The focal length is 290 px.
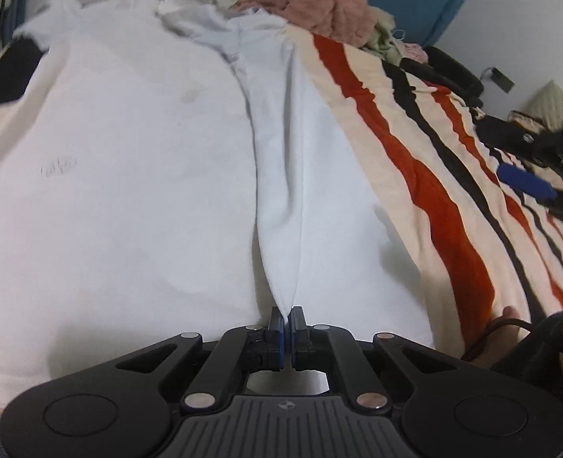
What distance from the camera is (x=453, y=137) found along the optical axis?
61.8 centimetres

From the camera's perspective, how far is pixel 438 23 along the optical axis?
5.201ft

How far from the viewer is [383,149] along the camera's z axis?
388 mm

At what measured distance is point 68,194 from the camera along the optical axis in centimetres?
17.3

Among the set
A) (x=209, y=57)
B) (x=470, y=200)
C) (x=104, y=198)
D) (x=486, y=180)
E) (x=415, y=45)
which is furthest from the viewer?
(x=415, y=45)

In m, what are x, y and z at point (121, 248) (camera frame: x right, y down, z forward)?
(-0.104, 0.011, 0.171)

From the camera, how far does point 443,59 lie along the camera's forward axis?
5.147 feet

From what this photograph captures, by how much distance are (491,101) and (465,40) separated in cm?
54.4

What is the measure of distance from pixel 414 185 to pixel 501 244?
7.53 inches

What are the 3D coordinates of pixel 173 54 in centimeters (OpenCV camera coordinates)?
(-15.1, -24.4, 33.8)

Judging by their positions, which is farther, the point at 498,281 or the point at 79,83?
the point at 498,281

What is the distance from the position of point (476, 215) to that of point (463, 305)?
203 millimetres

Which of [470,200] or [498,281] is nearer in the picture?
[498,281]

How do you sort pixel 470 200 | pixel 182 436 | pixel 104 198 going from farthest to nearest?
1. pixel 470 200
2. pixel 104 198
3. pixel 182 436

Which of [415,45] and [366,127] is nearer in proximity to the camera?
[366,127]

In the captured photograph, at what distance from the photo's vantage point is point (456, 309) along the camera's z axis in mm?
264

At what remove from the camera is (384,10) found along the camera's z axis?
1.49 m

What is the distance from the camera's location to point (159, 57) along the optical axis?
1.051 ft

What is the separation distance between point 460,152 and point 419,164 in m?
0.27

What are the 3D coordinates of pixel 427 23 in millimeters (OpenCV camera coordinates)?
(1065, -1549, 1590)

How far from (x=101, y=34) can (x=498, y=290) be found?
0.69 m

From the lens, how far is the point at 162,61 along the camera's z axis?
31.7 cm

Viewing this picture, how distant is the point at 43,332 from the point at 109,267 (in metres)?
0.06
